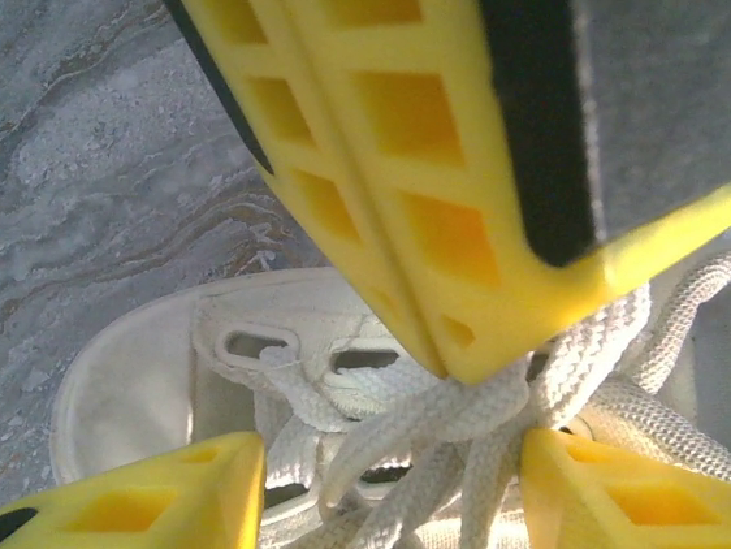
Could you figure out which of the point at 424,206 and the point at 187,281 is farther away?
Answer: It would be the point at 187,281.
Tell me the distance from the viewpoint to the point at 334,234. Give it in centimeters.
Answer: Maybe 6.3 centimetres.
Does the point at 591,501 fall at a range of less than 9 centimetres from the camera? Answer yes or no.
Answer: Yes.
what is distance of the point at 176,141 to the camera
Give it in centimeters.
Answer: I'd say 22.4 centimetres.
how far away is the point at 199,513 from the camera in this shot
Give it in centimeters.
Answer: It's roughly 6.7 centimetres from the lens.
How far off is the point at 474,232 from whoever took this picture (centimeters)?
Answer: I'd estimate 4.7 centimetres.
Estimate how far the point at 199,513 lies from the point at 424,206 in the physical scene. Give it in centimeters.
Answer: It comes to 5.0 centimetres.
